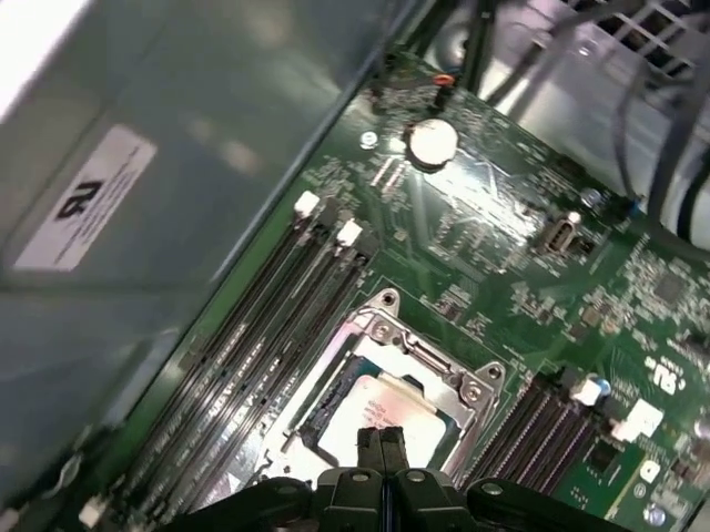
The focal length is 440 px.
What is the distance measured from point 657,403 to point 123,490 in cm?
23.3

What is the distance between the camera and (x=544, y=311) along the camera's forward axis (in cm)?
19.2

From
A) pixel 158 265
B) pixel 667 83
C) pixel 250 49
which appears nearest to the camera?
pixel 250 49

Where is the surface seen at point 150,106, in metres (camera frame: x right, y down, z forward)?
(-0.037, -0.030, 0.079)

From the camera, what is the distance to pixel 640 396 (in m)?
0.192

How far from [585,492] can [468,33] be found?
0.677ft

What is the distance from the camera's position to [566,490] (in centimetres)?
18.0

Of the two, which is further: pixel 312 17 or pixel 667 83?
pixel 667 83

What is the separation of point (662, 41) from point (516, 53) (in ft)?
0.199

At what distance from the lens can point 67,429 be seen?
0.480ft

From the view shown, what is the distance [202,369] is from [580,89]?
219mm

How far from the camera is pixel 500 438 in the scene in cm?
18.8

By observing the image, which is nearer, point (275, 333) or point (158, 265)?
point (158, 265)

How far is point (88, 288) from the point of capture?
0.099m

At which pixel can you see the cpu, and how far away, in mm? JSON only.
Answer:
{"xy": [391, 409], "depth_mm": 182}

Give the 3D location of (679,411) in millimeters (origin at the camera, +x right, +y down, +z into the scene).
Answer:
(144, 62, 192)

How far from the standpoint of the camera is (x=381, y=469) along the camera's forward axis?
0.404 ft

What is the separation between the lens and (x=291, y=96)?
138 mm
